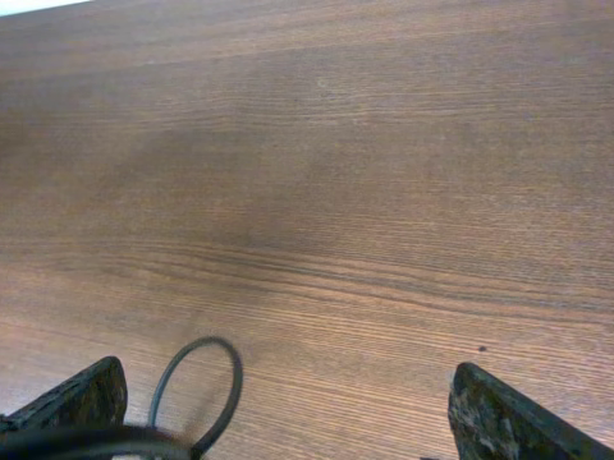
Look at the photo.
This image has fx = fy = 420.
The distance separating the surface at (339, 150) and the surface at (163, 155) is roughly 196 millimeters.
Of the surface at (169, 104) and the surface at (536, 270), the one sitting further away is the surface at (169, 104).
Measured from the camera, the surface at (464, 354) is 295 millimeters away.
